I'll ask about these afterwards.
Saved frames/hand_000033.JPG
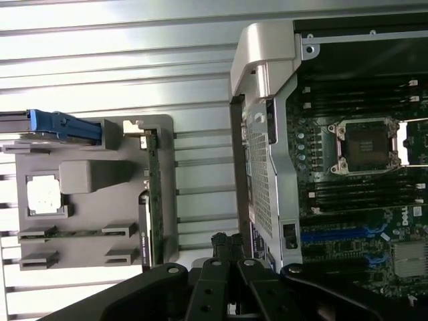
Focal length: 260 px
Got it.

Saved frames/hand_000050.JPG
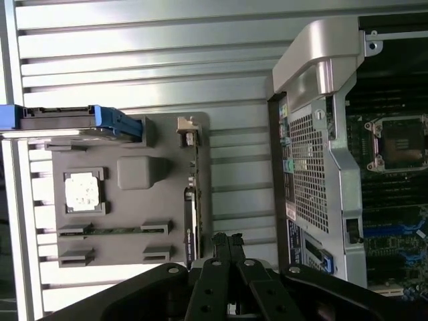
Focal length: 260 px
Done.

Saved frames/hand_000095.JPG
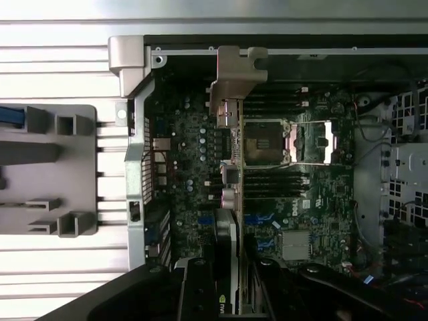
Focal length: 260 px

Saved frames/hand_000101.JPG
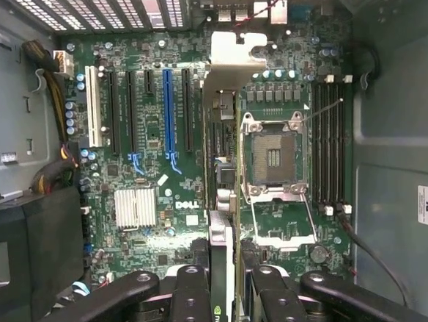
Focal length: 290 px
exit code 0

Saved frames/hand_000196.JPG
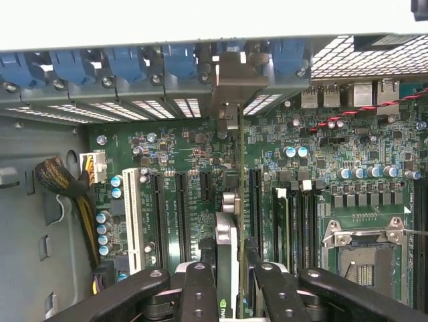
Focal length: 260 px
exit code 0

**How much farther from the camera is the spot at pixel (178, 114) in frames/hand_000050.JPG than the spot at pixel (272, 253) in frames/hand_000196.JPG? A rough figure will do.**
0.14 meters.

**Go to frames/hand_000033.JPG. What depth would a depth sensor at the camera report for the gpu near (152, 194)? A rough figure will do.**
0.30 meters.

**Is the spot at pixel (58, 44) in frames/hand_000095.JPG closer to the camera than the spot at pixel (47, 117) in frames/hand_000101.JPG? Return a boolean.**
False

